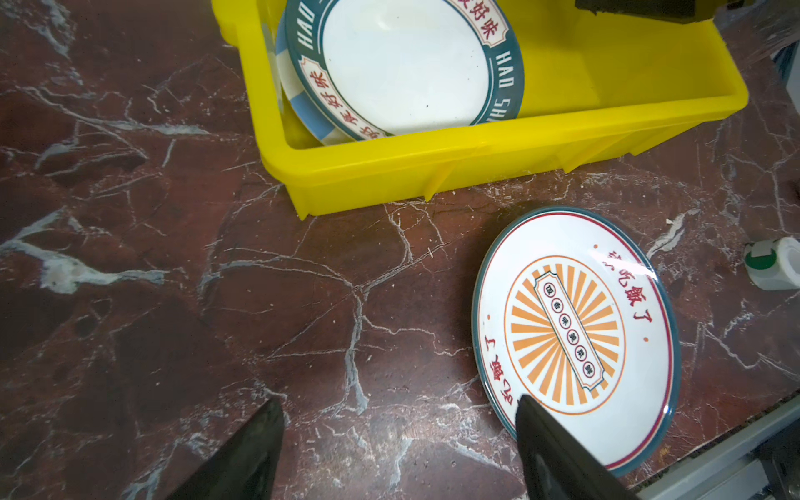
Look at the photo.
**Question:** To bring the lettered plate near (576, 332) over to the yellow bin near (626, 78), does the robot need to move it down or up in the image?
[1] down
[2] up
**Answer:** 2

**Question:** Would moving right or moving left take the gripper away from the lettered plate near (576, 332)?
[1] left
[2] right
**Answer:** 1

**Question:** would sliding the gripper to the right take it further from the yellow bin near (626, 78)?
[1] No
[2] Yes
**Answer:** 1

